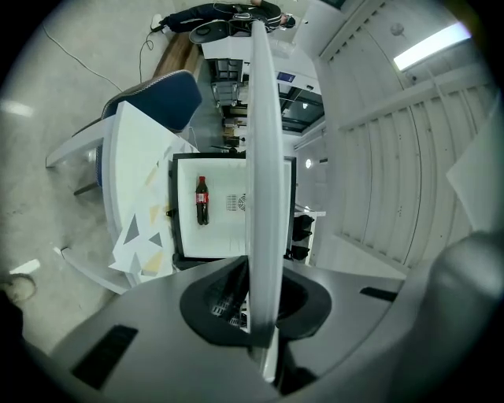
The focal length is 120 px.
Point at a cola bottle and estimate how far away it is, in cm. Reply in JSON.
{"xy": [201, 189], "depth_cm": 54.0}
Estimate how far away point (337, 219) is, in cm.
179.1
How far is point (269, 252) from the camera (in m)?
0.06
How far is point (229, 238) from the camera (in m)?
0.58
